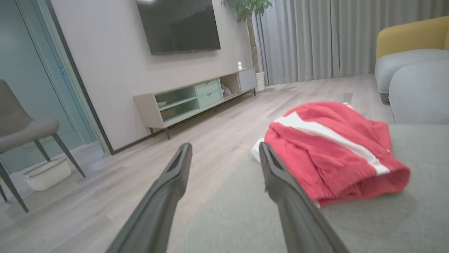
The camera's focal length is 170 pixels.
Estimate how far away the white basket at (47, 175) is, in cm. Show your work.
Actual size ≈ 20.3 cm
Endpoints: (43, 163), (52, 186)
Apparent size = sqrt((52 - 43)^2 + (186 - 163)^2) = 25 px
Distance = focal length * actual size / apparent size = 170 * 20.3 / 25 = 138.0 cm
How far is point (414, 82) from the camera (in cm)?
79.1
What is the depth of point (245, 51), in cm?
328.3
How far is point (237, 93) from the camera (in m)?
2.711
